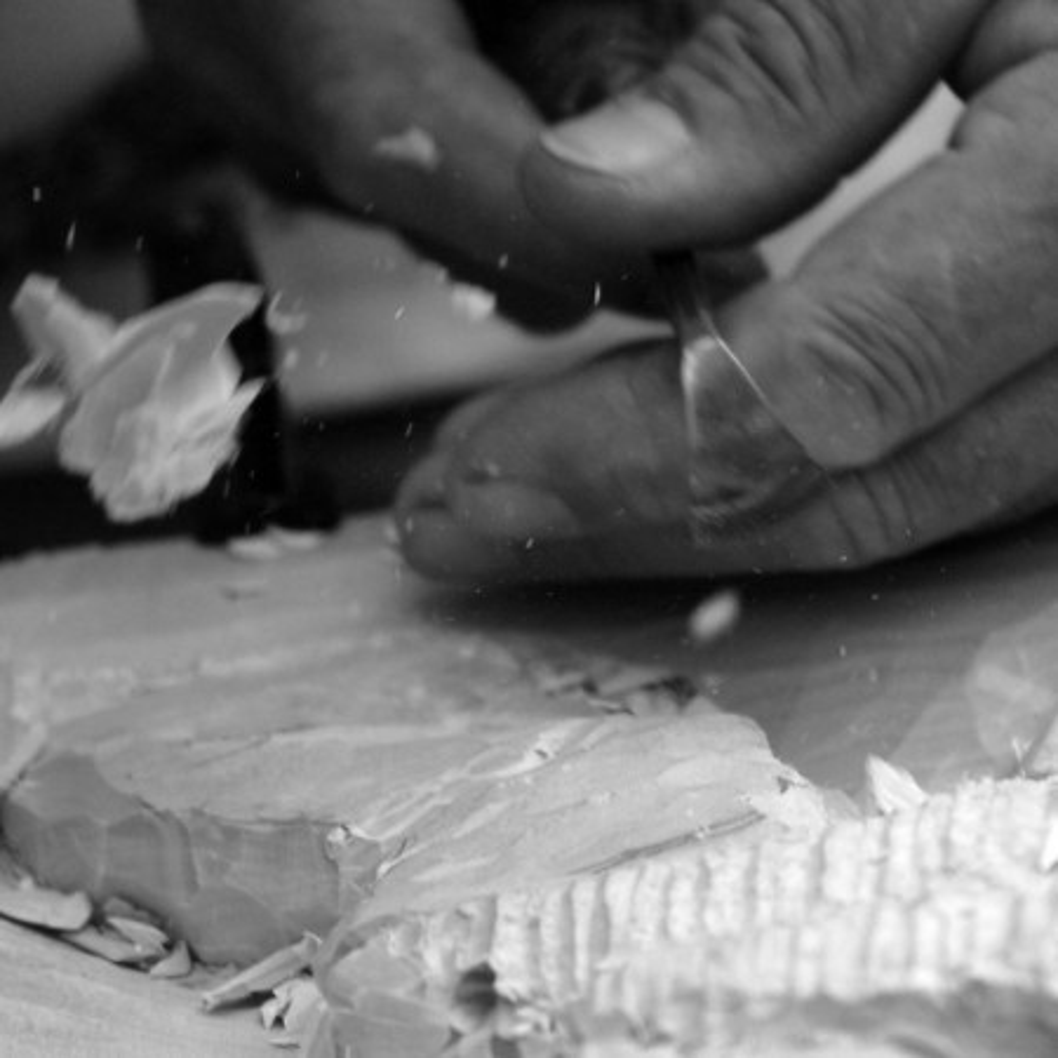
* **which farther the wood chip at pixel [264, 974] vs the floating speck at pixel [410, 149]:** the floating speck
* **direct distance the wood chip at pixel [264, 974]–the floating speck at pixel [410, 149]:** 130 millimeters
